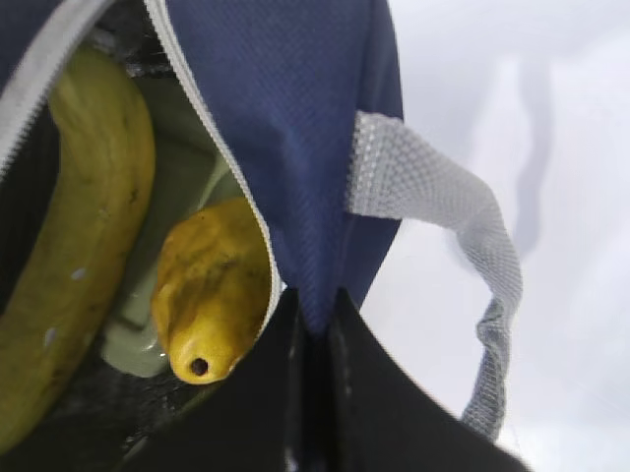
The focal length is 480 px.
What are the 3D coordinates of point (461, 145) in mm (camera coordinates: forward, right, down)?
(278, 83, -42)

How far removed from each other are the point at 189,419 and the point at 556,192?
0.249m

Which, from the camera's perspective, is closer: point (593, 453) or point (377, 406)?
point (377, 406)

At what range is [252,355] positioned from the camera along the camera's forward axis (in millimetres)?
86

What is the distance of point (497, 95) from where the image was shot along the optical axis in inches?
10.83

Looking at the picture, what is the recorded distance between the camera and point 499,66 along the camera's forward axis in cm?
27.6

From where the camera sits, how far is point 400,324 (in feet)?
0.940

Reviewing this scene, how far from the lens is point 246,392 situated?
0.075m

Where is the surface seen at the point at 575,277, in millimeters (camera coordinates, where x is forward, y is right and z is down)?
(259, 137, 32)

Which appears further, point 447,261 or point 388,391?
point 447,261

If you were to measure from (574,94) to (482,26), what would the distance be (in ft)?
0.210

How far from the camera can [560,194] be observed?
0.865 feet

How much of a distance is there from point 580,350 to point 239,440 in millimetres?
248

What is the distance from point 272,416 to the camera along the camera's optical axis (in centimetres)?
6.8

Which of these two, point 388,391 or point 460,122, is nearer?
point 388,391

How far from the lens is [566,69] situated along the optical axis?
0.267 m

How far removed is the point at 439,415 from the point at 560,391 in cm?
22.8

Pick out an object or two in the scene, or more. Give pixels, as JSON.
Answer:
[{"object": "pear", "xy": [213, 291]}, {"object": "pale green lunch box", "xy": [183, 167]}, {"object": "banana", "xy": [79, 245]}]
